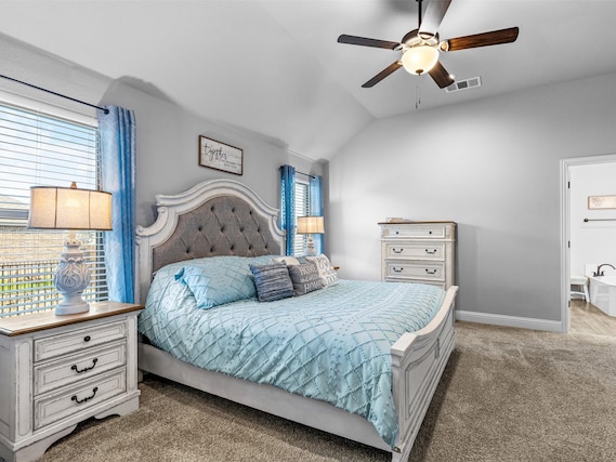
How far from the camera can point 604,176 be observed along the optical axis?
207 inches

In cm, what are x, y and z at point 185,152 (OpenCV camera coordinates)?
(-113, -73, 312)

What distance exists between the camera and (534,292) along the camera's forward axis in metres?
3.80

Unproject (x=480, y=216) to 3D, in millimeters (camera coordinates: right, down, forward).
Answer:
(2182, -177, 4105)

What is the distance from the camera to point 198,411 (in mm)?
2136

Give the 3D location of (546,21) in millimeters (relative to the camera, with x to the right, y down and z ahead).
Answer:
(1925, -1694, 2599)

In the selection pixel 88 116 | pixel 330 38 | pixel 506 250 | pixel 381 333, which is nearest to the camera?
pixel 381 333

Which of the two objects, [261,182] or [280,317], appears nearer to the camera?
[280,317]

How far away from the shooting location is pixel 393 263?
4.24 m

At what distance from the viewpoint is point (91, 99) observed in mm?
2426

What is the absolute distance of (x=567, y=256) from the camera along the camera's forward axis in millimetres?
3641

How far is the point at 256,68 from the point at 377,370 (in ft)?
9.02

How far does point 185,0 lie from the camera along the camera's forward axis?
7.37 ft

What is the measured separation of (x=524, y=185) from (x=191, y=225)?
12.3 feet

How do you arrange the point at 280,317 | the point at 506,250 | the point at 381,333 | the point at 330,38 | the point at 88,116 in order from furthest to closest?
the point at 506,250 > the point at 330,38 > the point at 88,116 > the point at 280,317 > the point at 381,333

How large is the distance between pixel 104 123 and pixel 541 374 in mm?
3846

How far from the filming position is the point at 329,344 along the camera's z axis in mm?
1651

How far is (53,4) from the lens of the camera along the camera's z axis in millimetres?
1956

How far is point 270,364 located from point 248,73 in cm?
253

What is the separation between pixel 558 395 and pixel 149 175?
3.50m

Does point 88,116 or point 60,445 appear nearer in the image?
point 60,445

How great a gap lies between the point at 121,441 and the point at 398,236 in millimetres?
3418

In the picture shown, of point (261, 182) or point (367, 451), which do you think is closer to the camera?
point (367, 451)
